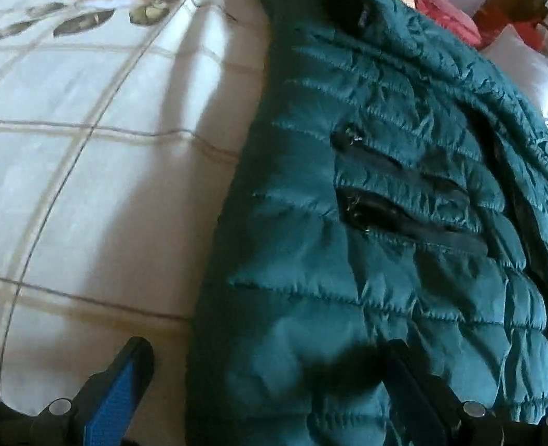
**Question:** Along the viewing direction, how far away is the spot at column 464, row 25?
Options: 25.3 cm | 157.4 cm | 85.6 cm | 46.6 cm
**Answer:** 85.6 cm

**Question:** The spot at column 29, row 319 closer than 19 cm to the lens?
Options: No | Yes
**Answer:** Yes

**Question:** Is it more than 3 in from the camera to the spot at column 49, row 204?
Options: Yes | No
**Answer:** Yes

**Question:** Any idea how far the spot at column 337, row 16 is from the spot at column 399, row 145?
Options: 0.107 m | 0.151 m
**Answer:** 0.151 m

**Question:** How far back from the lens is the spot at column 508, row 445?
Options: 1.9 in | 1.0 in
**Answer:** 1.9 in

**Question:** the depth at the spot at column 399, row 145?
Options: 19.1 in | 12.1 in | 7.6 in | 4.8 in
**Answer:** 7.6 in

